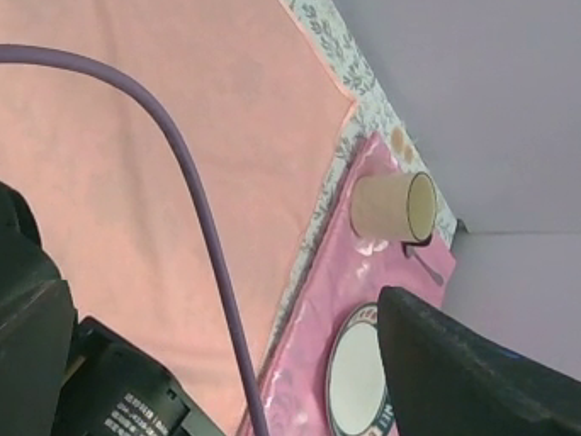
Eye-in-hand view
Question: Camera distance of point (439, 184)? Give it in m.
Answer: Approximately 1.132 m.

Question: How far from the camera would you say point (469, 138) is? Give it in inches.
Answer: Depth: 40.2 in.

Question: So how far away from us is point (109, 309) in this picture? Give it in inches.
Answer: Approximately 22.3 in.

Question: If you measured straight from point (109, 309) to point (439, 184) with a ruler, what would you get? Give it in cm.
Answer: My estimate is 70.7 cm.

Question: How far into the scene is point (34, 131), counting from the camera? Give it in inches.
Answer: 19.9 in.

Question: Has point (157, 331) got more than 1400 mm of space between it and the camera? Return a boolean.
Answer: false

